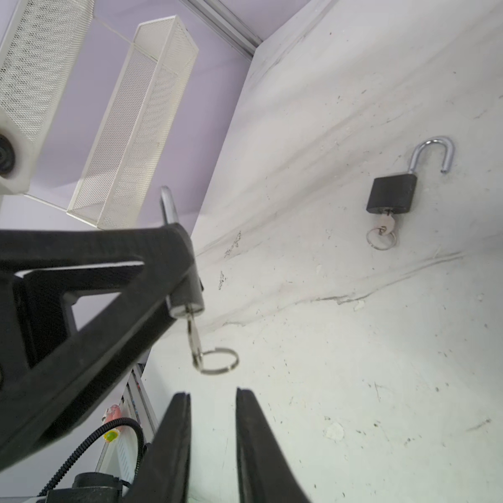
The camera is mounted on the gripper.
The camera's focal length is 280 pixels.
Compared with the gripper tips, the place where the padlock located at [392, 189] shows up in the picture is higher.
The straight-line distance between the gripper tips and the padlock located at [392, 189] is 22.3 cm.
